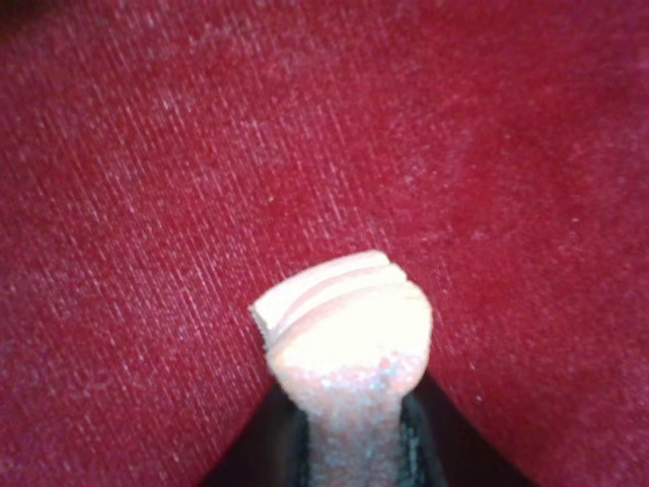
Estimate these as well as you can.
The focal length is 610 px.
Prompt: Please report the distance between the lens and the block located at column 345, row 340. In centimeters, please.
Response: Depth: 9.8 cm.

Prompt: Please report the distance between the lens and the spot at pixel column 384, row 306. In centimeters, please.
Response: Depth: 10.2 cm.

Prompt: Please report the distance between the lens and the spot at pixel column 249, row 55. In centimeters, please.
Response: Depth: 13.9 cm.

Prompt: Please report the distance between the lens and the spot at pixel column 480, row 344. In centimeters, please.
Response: Depth: 15.9 cm.

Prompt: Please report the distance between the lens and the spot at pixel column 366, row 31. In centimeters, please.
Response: Depth: 14.0 cm.

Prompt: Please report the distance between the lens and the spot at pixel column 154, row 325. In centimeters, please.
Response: Depth: 14.8 cm.

